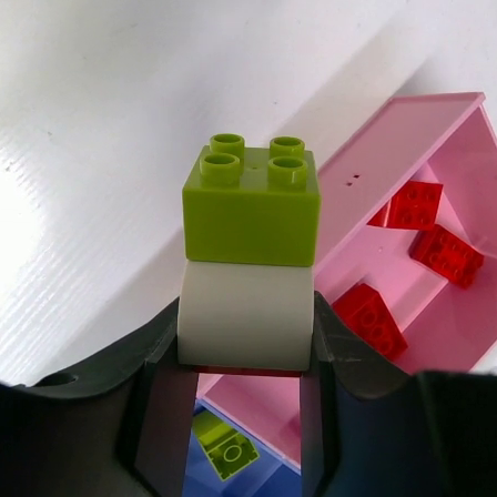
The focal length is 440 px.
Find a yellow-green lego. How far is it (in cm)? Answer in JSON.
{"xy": [251, 199], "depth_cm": 9.8}
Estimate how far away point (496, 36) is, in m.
0.32
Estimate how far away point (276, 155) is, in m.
0.12
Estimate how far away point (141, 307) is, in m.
0.27
